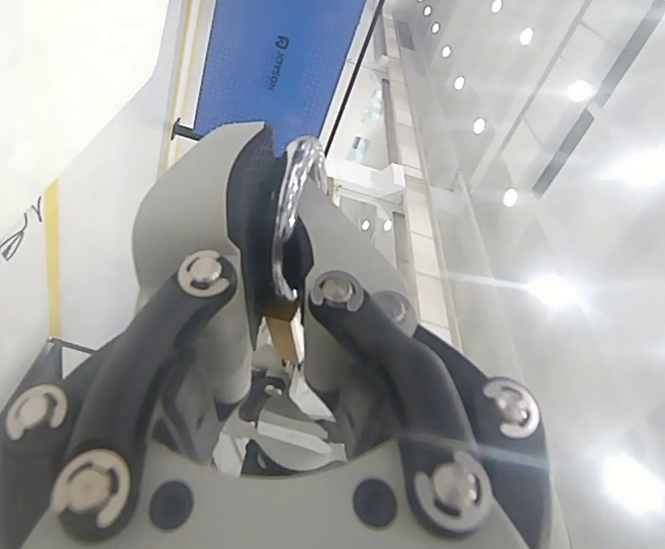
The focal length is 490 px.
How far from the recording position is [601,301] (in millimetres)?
5135

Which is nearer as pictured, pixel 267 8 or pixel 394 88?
pixel 267 8

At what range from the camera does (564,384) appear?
5.420m

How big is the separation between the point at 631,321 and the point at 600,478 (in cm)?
147.1

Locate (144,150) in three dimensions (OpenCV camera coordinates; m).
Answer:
(-1.182, -0.761, 2.860)

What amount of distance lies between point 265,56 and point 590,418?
456.7cm

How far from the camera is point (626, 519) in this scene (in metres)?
4.712

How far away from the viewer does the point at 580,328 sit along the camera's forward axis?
5336 millimetres

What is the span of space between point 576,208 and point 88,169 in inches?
202.14

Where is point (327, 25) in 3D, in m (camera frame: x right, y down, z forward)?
(-0.015, -1.529, 2.779)

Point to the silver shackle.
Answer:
[297,186]

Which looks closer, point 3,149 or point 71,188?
point 3,149

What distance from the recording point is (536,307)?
5.856 meters

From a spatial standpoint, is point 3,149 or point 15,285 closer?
point 3,149

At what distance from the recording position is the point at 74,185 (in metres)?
1.967

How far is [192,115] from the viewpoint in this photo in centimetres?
326.7

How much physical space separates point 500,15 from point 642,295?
4.635 meters

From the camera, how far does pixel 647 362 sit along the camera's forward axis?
4677 mm
